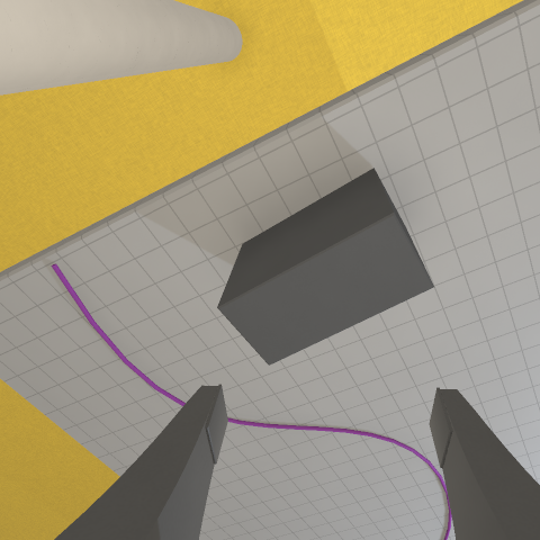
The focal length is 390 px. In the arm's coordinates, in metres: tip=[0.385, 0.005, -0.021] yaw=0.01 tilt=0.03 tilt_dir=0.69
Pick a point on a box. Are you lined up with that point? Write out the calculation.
Box: pixel (323, 270)
Where the gripper would land: (326, 307)
Error right in the image: about -0.001 m
Error up in the image: about 0.020 m
Image right, in the arm's axes = (cos(yaw), sin(yaw)) = (cos(0.01), sin(0.01)) = (1.000, 0.010)
Image up, in the arm's axes = (-sin(yaw), cos(yaw)) = (-0.010, 1.000)
Move = error right * image right + error up * image up = -0.001 * (1.000, 0.010) + 0.020 * (-0.010, 1.000) = (-0.001, 0.020) m
Goal = tip + move = (0.385, 0.005) + (-0.001, 0.020) = (0.384, 0.025) m
Distance to move = sqrt((-0.001)^2 + 0.020^2) = 0.02002 m
Lined up (within 0.02 m)? 0.02002 >= 0.02, so no
